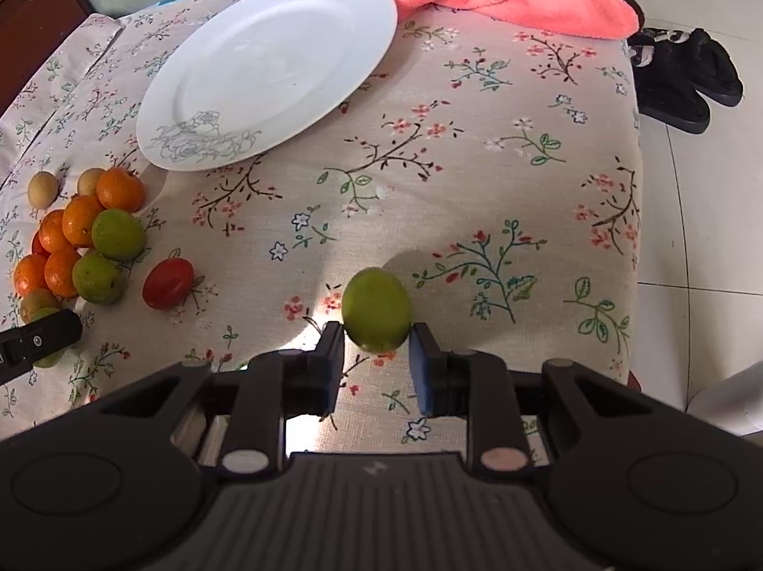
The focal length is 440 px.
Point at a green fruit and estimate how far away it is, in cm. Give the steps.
Pixel: (375, 305)
Edge pixels: (376, 267), (376, 352)
Size in the image = 352 − 267 = 85 px
Real size ≈ 2.9 cm
Depth = focal length × real size / size in the image = 440 × 2.9 / 85 = 15.0 cm
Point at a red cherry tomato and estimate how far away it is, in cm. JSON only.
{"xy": [168, 284], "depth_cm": 19.7}
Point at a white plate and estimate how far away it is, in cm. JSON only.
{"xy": [280, 58], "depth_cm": 28.9}
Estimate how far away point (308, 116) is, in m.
0.232
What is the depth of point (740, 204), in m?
0.471
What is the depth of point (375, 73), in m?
0.267
